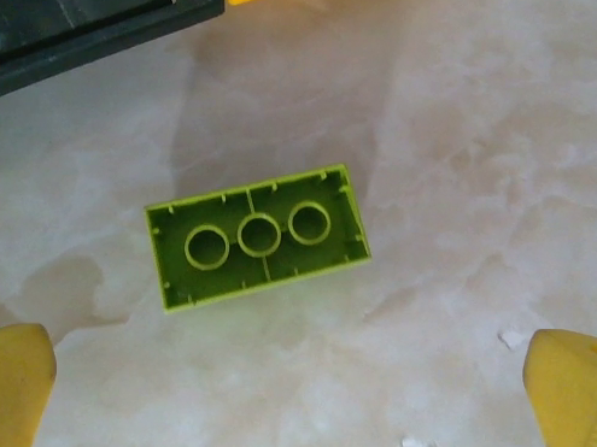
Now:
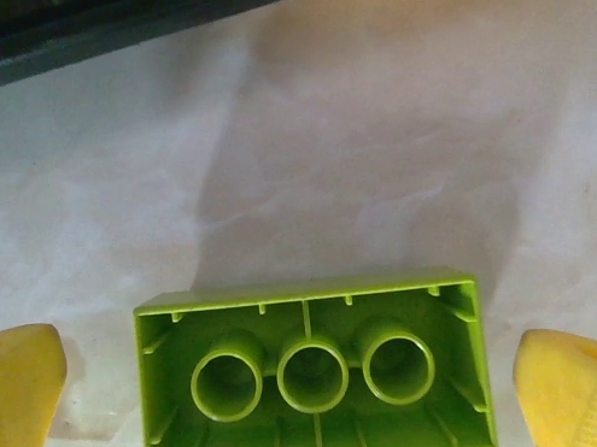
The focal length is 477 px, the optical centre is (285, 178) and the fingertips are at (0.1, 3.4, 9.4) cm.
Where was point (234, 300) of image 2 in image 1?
[206, 194]
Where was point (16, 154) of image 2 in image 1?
[37, 138]
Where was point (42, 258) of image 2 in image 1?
[64, 205]
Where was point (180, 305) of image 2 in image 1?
[173, 201]
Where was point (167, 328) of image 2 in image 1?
[166, 220]
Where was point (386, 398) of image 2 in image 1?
[304, 241]
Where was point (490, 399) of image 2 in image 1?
[364, 231]
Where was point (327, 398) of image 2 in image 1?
[269, 243]
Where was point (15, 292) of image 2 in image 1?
[45, 230]
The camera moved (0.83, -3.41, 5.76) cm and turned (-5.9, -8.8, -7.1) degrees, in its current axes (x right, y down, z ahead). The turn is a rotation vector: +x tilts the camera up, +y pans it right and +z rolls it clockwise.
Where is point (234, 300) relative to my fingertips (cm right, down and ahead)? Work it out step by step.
Same point in image 1: (206, 194)
Lens distortion: small
Corrected for the turn = (206, 194) rotated by (5.9, 8.8, 7.1) degrees = (281, 140)
Parallax in y = 140 - 300 = -160 px
Pixels from centre = 140 - 178 = -38 px
Depth = (focal length * move down - pixels from centre * move ahead) / parallax = (477 * (-3.41) - (-38) * 5.76) / (-160) = (-1626.57 - (-218.88)) / (-160) = -1407.69 / (-160) = 8.8 cm
Right of the camera = (x - centre x) * depth / focal length = (234 - 285) * 8.8 / 477 = -0.9 cm
Down from the camera = (y - centre y) * depth / focal length = (300 - 178) * 8.8 / 477 = 2.3 cm
Offset = (right, down, depth) - fingertips = (-0.9, 2.3, 8.8) - (0.1, 3.4, 9.4) = (-1.0, -1.1, -0.6) cm
Between the fingers? maybe
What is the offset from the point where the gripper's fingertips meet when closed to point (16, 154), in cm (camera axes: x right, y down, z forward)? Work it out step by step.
Same point in image 1: (37, 138)
Lens distortion: small
Corrected for the turn = (37, 138) rotated by (5.9, 8.8, 7.1) degrees = (130, 67)
Parallax in x = 130 - 16 = 114 px
Pixels from centre = 130 - 285 = -155 px
Depth = (focal length * move right - pixels from centre * move ahead) / parallax = (477 * 0.83 - (-155) * 5.76) / 114 = (395.91 - (-892.8)) / 114 = 1288.71 / 114 = 11.3 cm
Right of the camera = (x - centre x) * depth / focal length = (16 - 285) * 11.3 / 477 = -6.4 cm
Down from the camera = (y - centre y) * depth / focal length = (154 - 178) * 11.3 / 477 = -0.6 cm
Offset = (right, down, depth) - fingertips = (-6.4, -0.6, 11.3) - (0.1, 3.4, 9.4) = (-6.5, -4.0, 1.9) cm
Between the fingers? no
